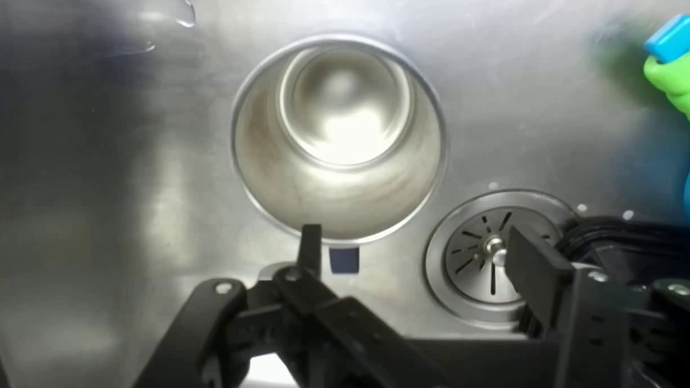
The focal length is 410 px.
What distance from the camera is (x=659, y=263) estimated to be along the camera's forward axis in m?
0.265

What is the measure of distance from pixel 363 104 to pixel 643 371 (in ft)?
0.637

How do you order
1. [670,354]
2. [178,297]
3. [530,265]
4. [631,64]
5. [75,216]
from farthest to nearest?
[178,297] → [75,216] → [631,64] → [530,265] → [670,354]

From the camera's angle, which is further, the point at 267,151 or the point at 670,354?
the point at 267,151

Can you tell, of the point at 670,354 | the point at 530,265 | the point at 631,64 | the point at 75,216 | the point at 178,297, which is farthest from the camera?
the point at 178,297

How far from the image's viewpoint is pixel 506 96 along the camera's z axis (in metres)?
0.249

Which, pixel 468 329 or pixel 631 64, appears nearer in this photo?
pixel 631 64

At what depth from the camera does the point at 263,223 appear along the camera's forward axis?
0.302 m

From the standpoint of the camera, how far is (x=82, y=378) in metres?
0.276

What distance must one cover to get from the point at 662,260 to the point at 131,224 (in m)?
0.354

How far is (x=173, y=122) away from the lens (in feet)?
0.878

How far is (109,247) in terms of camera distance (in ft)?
0.953

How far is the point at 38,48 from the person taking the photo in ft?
0.717

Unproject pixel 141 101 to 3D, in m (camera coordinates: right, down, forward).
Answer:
(-0.128, -0.058, 0.259)

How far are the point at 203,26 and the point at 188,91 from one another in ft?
0.136

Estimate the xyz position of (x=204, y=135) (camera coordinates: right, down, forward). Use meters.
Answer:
(-0.093, -0.039, 0.273)

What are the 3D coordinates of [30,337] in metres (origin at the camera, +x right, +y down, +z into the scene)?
(-0.170, 0.078, 0.222)

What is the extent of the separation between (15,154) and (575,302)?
0.821ft

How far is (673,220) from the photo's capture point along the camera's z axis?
26.9 cm

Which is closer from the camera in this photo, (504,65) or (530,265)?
(530,265)

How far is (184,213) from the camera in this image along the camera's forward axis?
0.296m

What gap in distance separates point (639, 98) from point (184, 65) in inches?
10.69

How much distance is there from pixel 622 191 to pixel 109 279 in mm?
356
